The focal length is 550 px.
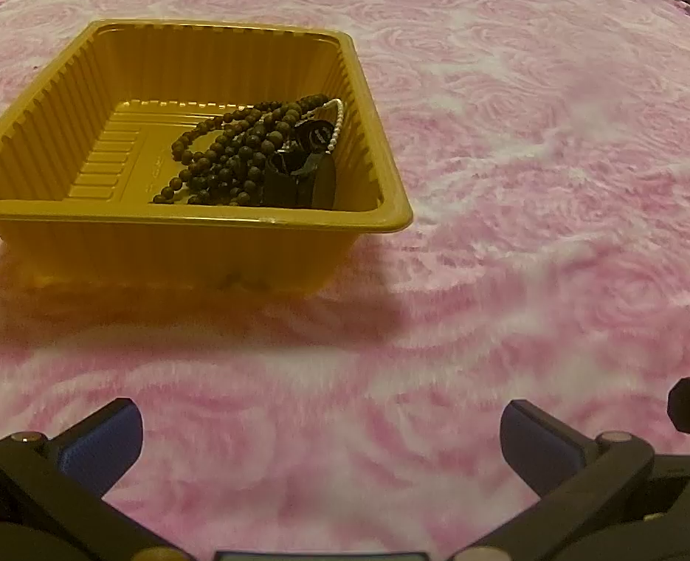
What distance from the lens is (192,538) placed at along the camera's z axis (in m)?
0.177

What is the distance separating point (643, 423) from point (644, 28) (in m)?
0.842

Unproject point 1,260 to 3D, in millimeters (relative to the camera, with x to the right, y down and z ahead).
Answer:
(-189, -10, 262)

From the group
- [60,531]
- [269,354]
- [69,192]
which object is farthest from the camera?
[69,192]

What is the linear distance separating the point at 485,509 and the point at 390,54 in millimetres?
470

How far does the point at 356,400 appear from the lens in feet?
0.738

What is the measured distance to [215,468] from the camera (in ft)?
0.648

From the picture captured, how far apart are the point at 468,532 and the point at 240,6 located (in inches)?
24.66

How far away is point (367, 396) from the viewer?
22.7cm

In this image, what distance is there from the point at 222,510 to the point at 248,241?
11.1 cm

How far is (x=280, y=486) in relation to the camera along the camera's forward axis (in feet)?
0.641

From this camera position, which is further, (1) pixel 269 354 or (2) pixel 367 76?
(2) pixel 367 76

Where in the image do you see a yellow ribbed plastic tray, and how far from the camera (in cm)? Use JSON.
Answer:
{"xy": [42, 128], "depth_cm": 28.1}

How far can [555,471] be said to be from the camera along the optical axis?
4.13 inches

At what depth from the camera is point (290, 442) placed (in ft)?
0.686

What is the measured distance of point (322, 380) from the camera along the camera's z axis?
0.231 m

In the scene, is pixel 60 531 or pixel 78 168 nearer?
pixel 60 531

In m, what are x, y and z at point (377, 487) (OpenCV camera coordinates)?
(0.013, 0.078, 0.198)
